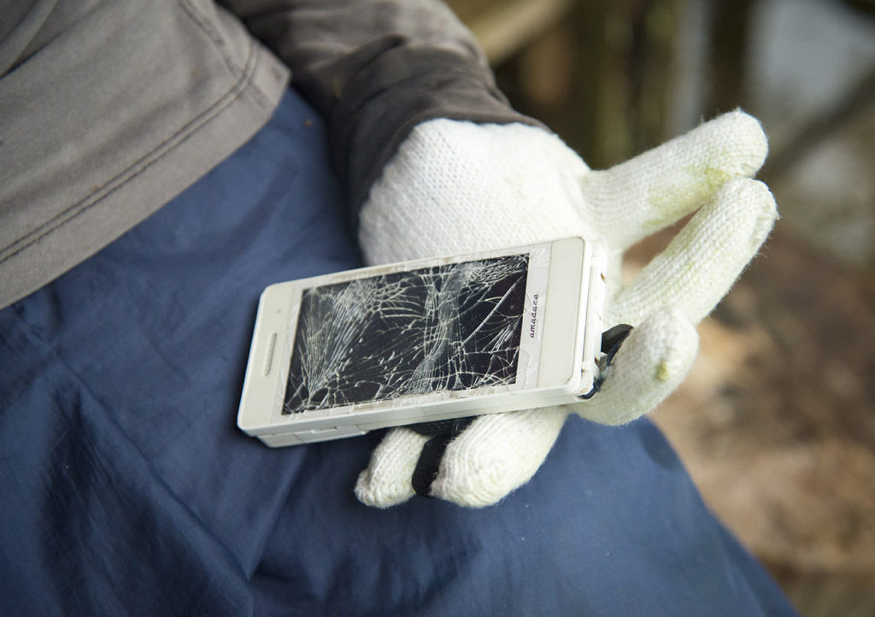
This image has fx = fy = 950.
Distance (the cracked smartphone at x=424, y=342, the white plastic phone frame at x=353, y=420)	3.4cm
the white knitted glove at x=551, y=206 depth from viewpoint	31.7cm
the white plastic phone frame at x=353, y=420 camera distance	30.4cm
true distance the cracked glass screen at x=408, y=334 to point x=326, y=408	3.6cm
the cracked glass screen at x=408, y=334 z distance from camera	30.9cm
the cracked smartphone at x=424, y=342 z distance from camera	30.5cm
camera-to-point x=204, y=454 distance	31.2cm
